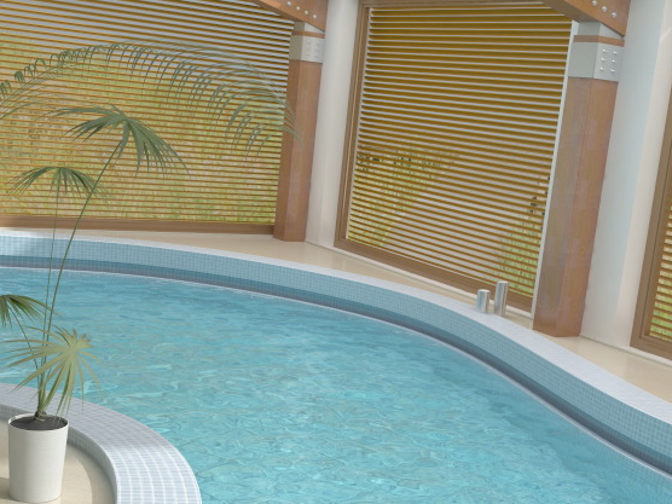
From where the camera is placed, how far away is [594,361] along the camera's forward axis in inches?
328

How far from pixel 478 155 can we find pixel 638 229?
2766 millimetres

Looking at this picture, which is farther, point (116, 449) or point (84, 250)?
point (84, 250)

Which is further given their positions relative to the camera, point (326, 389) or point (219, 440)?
point (326, 389)

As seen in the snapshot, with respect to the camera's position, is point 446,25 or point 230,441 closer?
point 230,441

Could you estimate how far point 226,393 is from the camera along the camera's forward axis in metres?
7.37

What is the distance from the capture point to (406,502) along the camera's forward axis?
5648 millimetres

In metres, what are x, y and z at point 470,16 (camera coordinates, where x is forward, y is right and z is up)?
(11.44, 1.43, 2.48)

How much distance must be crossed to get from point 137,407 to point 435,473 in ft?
6.54

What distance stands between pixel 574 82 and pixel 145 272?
16.4 ft

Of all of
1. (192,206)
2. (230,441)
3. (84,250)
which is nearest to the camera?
(230,441)

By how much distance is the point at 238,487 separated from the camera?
5630mm

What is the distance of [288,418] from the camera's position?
22.7ft

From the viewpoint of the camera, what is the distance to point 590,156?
898cm

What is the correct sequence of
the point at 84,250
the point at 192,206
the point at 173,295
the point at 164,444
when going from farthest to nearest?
1. the point at 192,206
2. the point at 84,250
3. the point at 173,295
4. the point at 164,444

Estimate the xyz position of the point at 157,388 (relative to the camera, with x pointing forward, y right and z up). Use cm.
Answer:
(733, -121, -93)

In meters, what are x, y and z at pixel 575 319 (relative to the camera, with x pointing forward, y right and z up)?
(9.23, 2.09, -0.59)

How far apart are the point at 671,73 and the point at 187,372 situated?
180 inches

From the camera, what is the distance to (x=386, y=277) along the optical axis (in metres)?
11.4

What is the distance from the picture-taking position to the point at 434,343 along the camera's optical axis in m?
9.60

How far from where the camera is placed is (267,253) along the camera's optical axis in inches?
482

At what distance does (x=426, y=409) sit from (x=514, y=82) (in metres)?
4.54

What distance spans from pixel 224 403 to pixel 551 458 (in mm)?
2183
